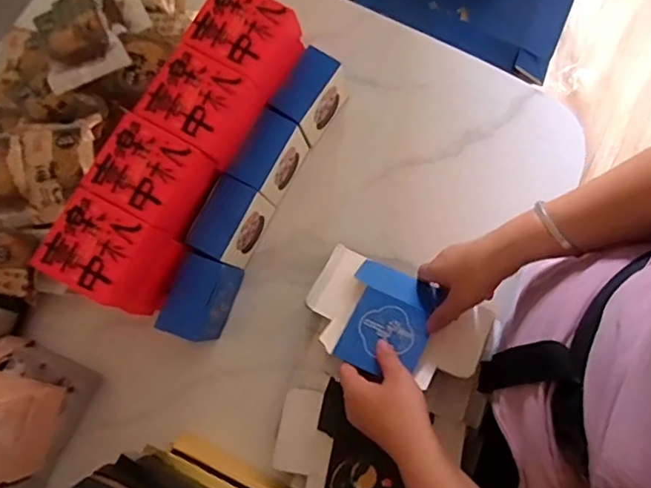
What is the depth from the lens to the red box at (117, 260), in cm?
56.8
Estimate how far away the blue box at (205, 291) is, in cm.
63.7
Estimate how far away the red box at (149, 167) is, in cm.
58.1
